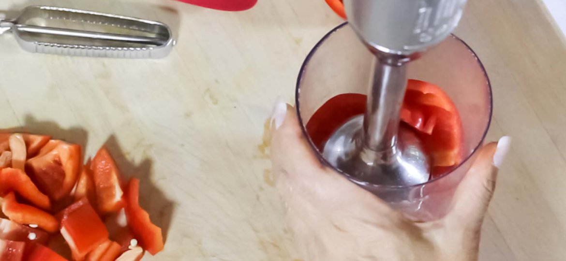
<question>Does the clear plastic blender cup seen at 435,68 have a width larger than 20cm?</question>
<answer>nope</answer>
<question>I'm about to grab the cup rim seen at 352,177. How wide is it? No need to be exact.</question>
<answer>9cm</answer>
